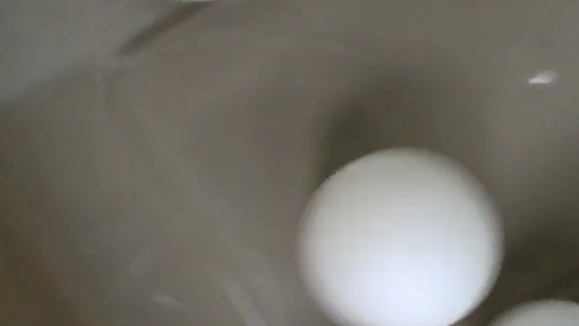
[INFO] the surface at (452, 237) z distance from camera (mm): 174
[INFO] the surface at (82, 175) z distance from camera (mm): 205
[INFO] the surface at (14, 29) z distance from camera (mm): 202
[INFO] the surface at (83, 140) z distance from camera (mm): 205
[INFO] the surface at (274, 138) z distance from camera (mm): 208
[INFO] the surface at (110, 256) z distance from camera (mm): 207
